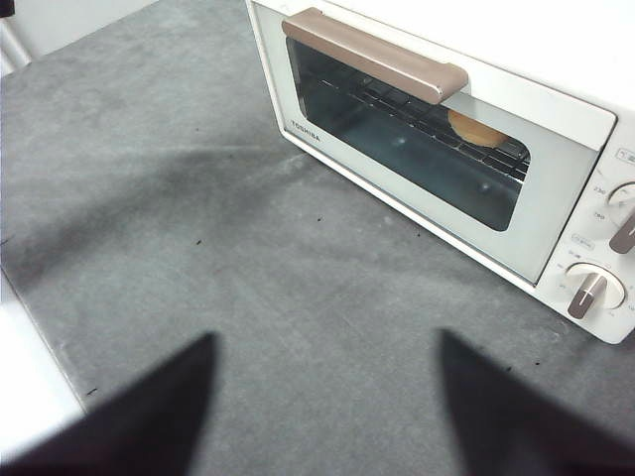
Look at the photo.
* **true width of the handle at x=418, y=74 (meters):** 0.024
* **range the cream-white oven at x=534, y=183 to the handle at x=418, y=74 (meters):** 0.099
